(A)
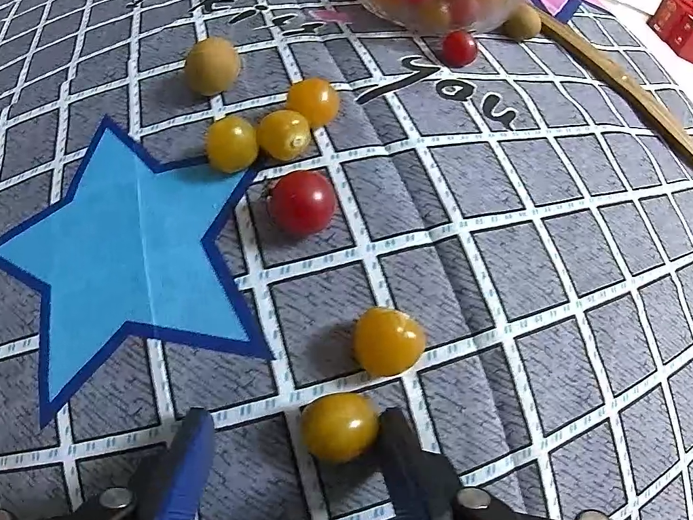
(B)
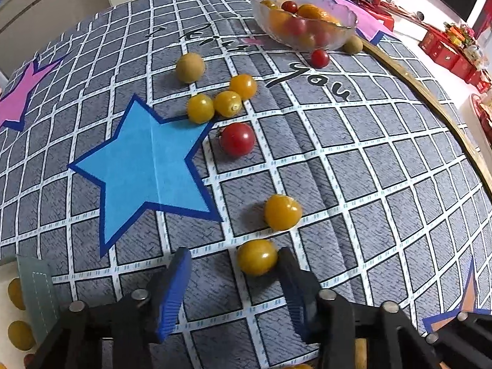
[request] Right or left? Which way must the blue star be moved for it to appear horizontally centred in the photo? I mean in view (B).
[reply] right
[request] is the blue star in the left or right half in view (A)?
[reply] left
